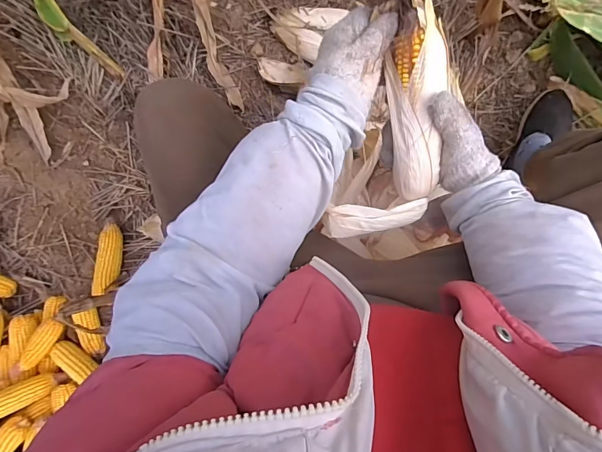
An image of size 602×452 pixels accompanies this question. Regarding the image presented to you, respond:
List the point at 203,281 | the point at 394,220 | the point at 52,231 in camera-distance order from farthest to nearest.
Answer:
the point at 52,231, the point at 394,220, the point at 203,281

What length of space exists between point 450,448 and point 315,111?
0.285m

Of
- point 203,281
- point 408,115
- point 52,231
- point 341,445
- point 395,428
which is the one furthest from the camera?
point 52,231

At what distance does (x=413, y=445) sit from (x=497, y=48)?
902 millimetres

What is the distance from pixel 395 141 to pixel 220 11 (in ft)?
2.416

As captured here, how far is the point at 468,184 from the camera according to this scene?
0.431 metres

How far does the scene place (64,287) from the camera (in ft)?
3.171

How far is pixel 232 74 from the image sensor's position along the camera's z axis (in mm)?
927

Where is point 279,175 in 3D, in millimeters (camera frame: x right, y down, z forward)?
(-19, -47, 359)

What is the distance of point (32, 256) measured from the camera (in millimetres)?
1019

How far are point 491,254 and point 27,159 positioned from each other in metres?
1.120

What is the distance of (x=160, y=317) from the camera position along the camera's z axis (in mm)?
300

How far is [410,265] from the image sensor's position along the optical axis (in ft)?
1.622

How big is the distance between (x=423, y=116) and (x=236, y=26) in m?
0.718

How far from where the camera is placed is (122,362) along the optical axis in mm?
275

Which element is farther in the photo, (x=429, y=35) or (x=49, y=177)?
(x=49, y=177)

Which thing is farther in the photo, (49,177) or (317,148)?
(49,177)

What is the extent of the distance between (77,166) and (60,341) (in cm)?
43.1

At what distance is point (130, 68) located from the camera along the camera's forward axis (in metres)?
0.992

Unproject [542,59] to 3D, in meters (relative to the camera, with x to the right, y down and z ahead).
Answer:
(0.555, -0.382, 0.864)

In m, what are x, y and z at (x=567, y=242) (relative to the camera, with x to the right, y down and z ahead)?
(0.262, 0.016, 0.368)

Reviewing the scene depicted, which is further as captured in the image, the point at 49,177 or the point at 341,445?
the point at 49,177

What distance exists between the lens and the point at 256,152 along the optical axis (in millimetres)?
366
